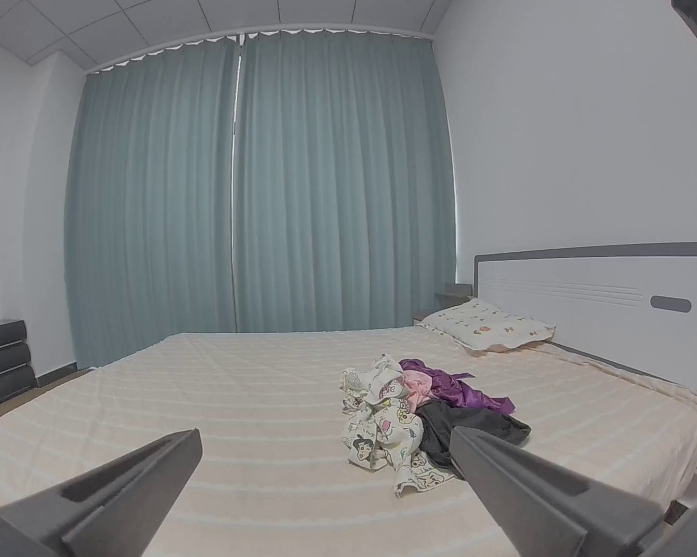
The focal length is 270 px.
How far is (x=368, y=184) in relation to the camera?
196.7cm

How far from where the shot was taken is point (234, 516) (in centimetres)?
28.4

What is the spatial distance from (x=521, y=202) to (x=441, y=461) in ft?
4.615

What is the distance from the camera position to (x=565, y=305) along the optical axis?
39.84 inches

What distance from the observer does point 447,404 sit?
1.936 feet

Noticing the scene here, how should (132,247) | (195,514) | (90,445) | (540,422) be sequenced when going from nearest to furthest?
(195,514) → (90,445) → (540,422) → (132,247)

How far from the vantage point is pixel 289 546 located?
0.805 ft

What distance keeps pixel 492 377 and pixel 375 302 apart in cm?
122.4

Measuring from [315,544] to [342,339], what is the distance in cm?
118.6

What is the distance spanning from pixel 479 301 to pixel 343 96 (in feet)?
5.943

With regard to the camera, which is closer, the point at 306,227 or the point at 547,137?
the point at 547,137

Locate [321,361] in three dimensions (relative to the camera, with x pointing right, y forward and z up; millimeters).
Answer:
(-106, 1047, -332)

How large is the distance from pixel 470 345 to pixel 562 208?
75.7 centimetres

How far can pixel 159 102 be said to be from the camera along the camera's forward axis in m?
1.712

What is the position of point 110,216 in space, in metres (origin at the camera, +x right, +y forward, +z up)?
(-1.918, 1.696, 0.554)

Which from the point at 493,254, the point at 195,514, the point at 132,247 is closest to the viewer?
the point at 195,514

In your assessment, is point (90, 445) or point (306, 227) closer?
point (90, 445)

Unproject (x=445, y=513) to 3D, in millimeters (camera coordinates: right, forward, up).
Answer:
(156, 306, -346)

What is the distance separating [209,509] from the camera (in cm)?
28.8

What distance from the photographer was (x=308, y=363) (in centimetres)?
101.8

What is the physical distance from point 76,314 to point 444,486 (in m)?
2.892

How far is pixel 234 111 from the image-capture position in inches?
71.19

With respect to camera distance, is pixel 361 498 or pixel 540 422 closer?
pixel 361 498
